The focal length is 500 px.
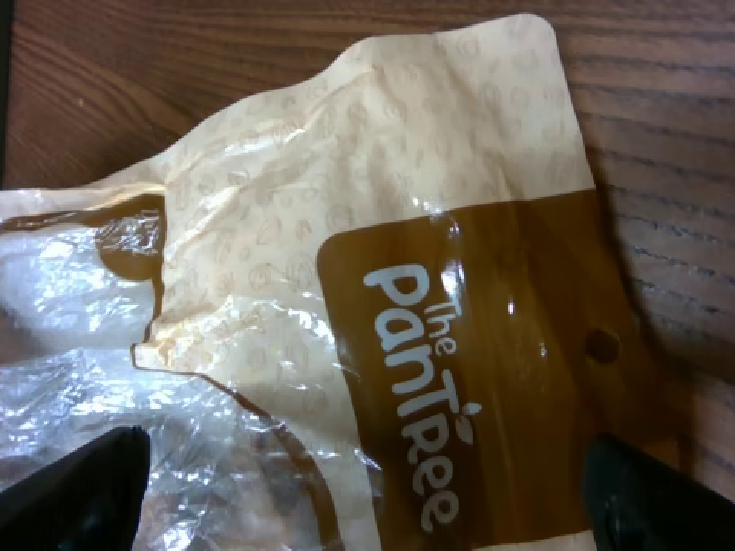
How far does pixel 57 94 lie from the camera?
0.965 ft

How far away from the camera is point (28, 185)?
1.079 ft

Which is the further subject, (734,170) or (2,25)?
(2,25)

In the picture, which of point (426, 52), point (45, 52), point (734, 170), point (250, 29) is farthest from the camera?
point (45, 52)

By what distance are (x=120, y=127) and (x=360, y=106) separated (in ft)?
0.590

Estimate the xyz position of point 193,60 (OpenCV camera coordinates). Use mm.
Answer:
(-76, -94, 215)

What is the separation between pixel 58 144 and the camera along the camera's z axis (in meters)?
0.298

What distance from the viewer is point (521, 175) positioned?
12.5 centimetres

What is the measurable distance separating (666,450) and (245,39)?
0.196 meters

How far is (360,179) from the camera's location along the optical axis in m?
0.123

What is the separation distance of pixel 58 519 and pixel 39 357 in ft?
0.255

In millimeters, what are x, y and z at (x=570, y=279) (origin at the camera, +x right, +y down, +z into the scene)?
(49, 1, 118)

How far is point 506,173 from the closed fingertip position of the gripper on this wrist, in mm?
75

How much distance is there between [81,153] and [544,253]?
0.886 ft

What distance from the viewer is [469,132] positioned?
0.124 meters

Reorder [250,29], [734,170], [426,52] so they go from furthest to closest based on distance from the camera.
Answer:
[250,29], [426,52], [734,170]

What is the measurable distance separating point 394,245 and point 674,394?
0.247 ft

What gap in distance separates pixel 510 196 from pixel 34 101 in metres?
0.327

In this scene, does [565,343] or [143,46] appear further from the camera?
[143,46]

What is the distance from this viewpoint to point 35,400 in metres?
0.131

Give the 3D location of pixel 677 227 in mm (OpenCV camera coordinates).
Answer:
(72, -11, 114)

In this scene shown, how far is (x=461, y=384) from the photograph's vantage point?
11.1 centimetres

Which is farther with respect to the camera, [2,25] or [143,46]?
[2,25]

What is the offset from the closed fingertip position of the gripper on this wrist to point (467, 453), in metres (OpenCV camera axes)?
(0.022, 0.005, 0.015)

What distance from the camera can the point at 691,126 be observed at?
0.365 feet

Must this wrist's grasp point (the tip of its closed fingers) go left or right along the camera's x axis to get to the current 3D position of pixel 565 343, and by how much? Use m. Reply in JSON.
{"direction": "right", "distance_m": 0.046}
